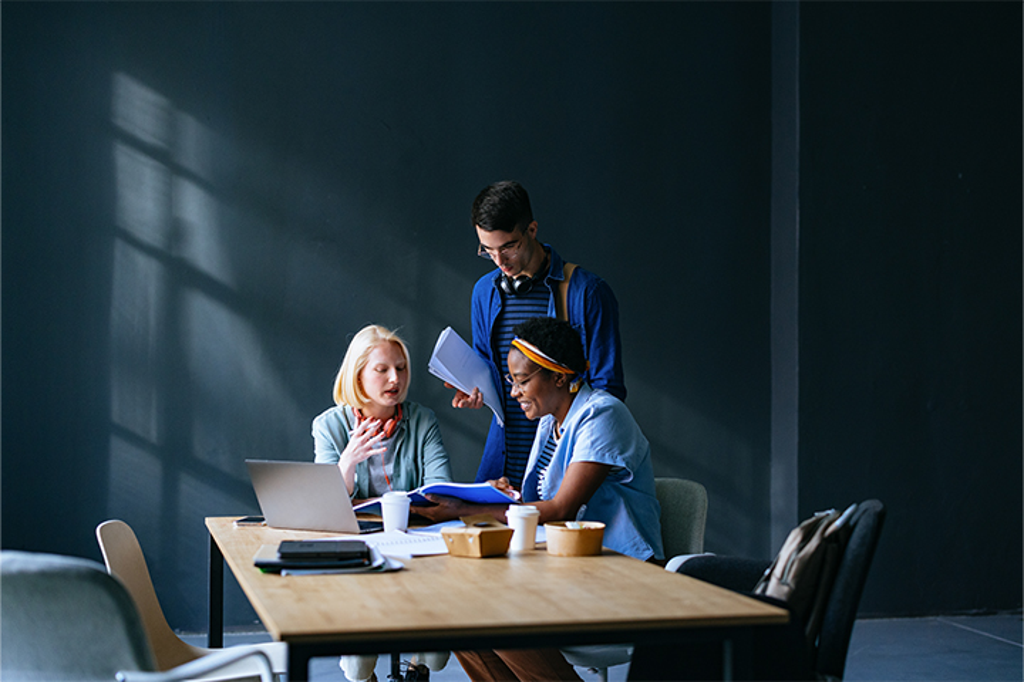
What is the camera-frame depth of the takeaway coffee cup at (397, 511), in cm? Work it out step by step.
Opposite edges: (395, 491), (395, 531)
Real span parallel to the image plane ≈ 9.5 cm
Apparent span = 531 - 491 = 40 px
Focal length ≈ 890 px
Distance from the camera = focal length * real span / apparent span = 890 * 9.5 / 40 = 211.4 cm
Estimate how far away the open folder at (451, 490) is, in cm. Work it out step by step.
Opposite edges: (354, 506), (519, 494)
Real span parallel to the image plane ≈ 39.6 cm
Apparent span = sqrt((519 - 354)^2 + (506 - 494)^2) = 165 px
Distance from the camera = focal length * real span / apparent span = 890 * 39.6 / 165 = 213.6 cm
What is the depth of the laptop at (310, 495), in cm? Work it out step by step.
Opposite edges: (246, 460), (360, 531)
Real span parallel to the image plane ≈ 32.1 cm
Apparent span = sqrt((360 - 246)^2 + (531 - 460)^2) = 134 px
Distance from the camera = focal length * real span / apparent span = 890 * 32.1 / 134 = 213.2 cm
